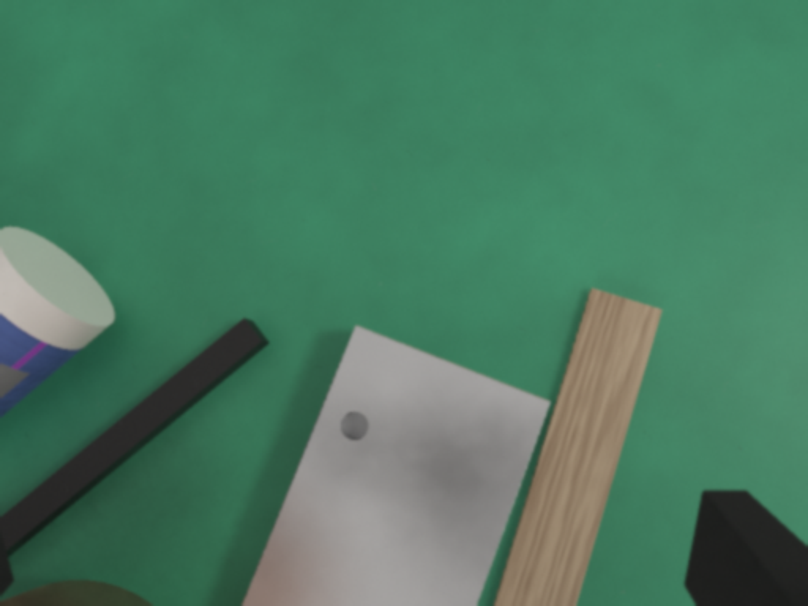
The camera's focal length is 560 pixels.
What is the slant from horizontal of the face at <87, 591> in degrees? 86°
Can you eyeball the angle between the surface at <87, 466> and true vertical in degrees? 90°
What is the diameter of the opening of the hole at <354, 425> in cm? 1.1 cm
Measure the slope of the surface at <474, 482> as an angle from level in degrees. 0°
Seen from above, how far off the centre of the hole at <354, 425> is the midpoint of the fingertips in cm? 2.5 cm
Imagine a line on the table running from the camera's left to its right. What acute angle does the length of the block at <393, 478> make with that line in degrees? 68°
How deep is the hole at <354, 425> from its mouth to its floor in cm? 1.0 cm
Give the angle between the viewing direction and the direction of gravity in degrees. 10°
